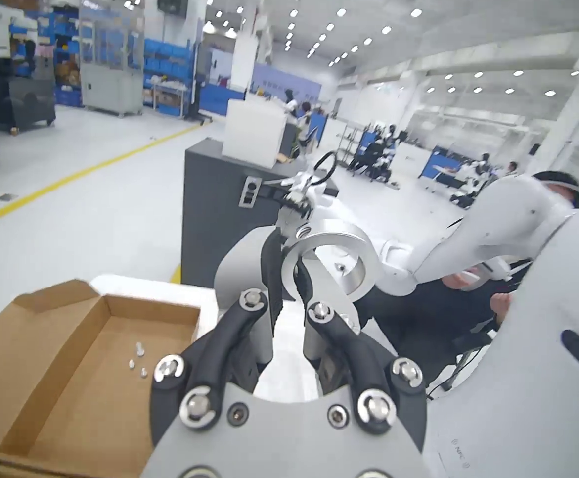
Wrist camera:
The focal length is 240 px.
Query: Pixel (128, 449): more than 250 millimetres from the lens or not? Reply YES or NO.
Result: YES
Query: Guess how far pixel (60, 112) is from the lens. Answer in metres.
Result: I'd say 4.198 metres.
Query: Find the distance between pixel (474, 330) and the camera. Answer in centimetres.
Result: Looks like 92.3 centimetres.
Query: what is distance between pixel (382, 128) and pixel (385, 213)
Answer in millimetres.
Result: Somewhere around 2628 millimetres.
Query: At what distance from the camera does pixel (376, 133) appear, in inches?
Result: 210.2 inches.
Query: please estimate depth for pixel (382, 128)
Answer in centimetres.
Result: Looks like 555.1 centimetres.
